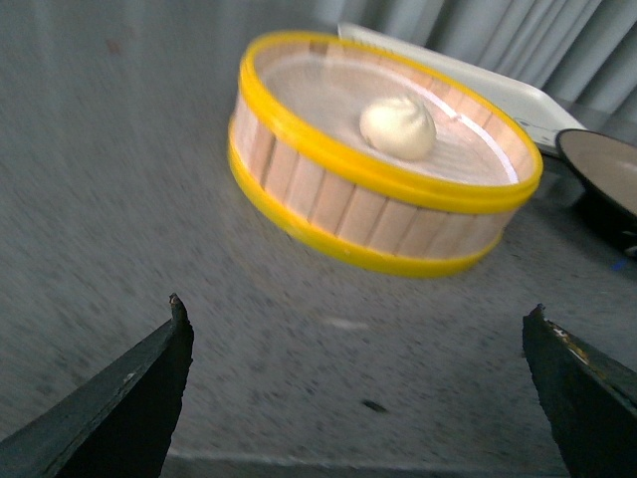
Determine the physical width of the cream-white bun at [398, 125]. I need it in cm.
About 5.7 cm
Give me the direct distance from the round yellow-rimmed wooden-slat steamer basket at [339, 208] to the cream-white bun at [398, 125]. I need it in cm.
About 9.7 cm
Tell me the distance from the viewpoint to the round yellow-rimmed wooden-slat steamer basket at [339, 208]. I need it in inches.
About 8.4 in
